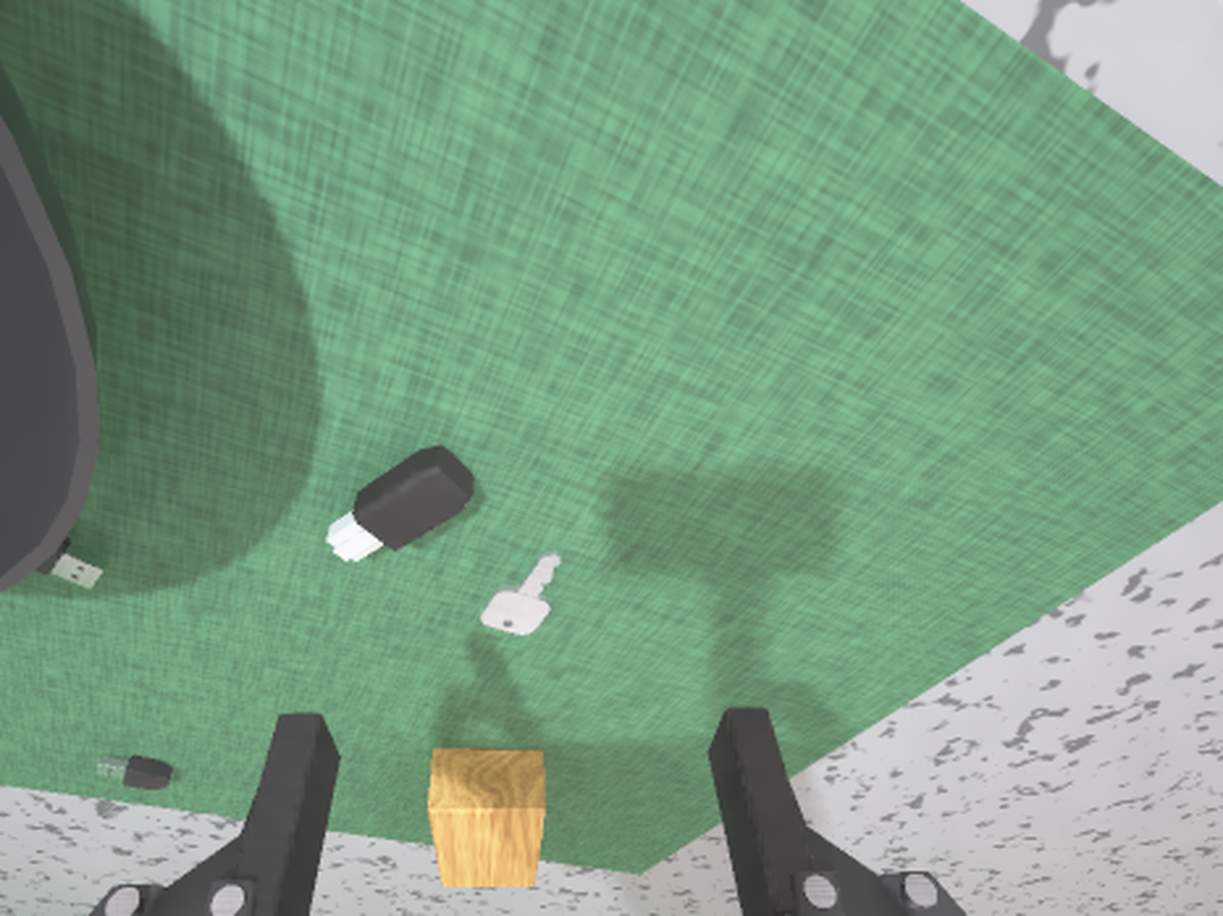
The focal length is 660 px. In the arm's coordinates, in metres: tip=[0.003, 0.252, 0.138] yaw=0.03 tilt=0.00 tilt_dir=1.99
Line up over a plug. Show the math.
Plug: at (402, 505)
Going straight down, the gripper lands at: (523, 455)
Error right in the picture ≈ -0.033 m
Error up in the picture ≈ -0.006 m
Picture right, in the arm's axes = (cos(yaw), sin(yaw)) = (cos(0.03), sin(0.03)) = (1.000, 0.030)
Picture up, in the arm's axes = (-sin(yaw), cos(yaw)) = (-0.030, 1.000)
Move = error right · picture right + error up · picture up = -0.033 · (1.000, 0.030) + (-0.006) · (-0.030, 1.000) = (-0.033, -0.007) m
Target = tip + move = (0.003, 0.252) + (-0.033, -0.007) = (-0.030, 0.245) m
Length of the move = √((-0.033)² + (-0.007)²) = 0.034 m
Already lined up (within 0.02 m)? 0.034 ≥ 0.02, so no
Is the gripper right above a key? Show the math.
Key: at (523, 599)
Going straight down, the gripper lands at: (523, 455)
Error right in the picture ≈ 0.000 m
Error up in the picture ≈ -0.060 m
Picture right, in the arm's axes = (cos(yaw), sin(yaw)) = (cos(0.03), sin(0.03)) = (1.000, 0.030)
Picture up, in the arm's axes = (-sin(yaw), cos(yaw)) = (-0.030, 1.000)
Move = error right · picture right + error up · picture up = 0.000 · (1.000, 0.030) + (-0.060) · (-0.030, 1.000) = (0.002, -0.060) m
Target = tip + move = (0.003, 0.252) + (0.002, -0.060) = (0.005, 0.192) m
Length of the move = √(0.002² + (-0.060)²) = 0.060 m
Lined up (within 0.02 m)? 0.060 ≥ 0.02, so no
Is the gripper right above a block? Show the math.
Block: at (486, 814)
Going straight down, the gripper lands at: (523, 455)
Error right in the picture ≈ -0.017 m
Error up in the picture ≈ -0.173 m
Picture right, in the arm's axes = (cos(yaw), sin(yaw)) = (cos(0.03), sin(0.03)) = (1.000, 0.030)
Picture up, in the arm's axes = (-sin(yaw), cos(yaw)) = (-0.030, 1.000)
Move = error right · picture right + error up · picture up = -0.017 · (1.000, 0.030) + (-0.173) · (-0.030, 1.000) = (-0.012, -0.174) m
Target = tip + move = (0.003, 0.252) + (-0.012, -0.174) = (-0.009, 0.078) m
Length of the move = √((-0.012)² + (-0.174)²) = 0.174 m
Lined up (within 0.02 m)? 0.174 ≥ 0.02, so no
